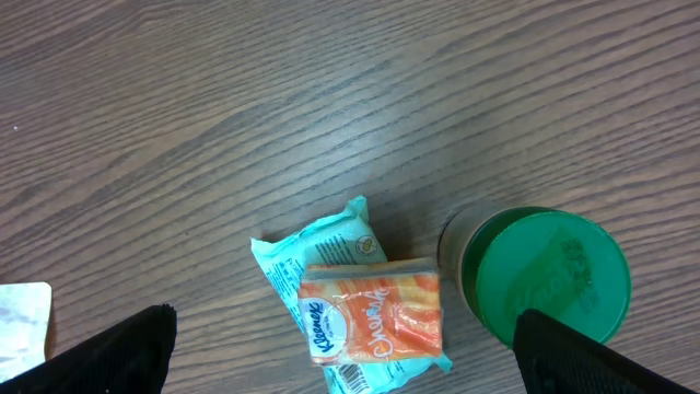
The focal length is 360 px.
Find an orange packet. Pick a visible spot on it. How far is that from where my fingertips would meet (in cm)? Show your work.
Where the fingertips would meet: at (346, 325), depth ≈ 9.5 cm
Orange packet: at (368, 304), depth ≈ 18.7 cm
Forward = object depth − fingertip depth = 18.7 − 9.5 = 9.2 cm
Right of the fingertips ≈ 1.1 cm
Down from the fingertips ≈ 2.3 cm
Straight-line distance = √(forward² + right² + down²) = √(9.2² + 1.1² + 2.3²) = 9.5 cm
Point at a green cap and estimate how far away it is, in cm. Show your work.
Position in the image: (552, 266)
Edges: (476, 281), (629, 274)
Span in pixels = √((629 − 476)² + (281 − 274)²) = 153 px
Physical span ≈ 6.5 cm
Depth = focal length × physical span ÷ span in pixels = 360 × 6.5 ÷ 153 = 15.3 cm
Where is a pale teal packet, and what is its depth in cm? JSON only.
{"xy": [336, 241], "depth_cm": 20.8}
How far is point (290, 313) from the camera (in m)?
0.244
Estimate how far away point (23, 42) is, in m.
0.251
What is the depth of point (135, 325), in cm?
7.9
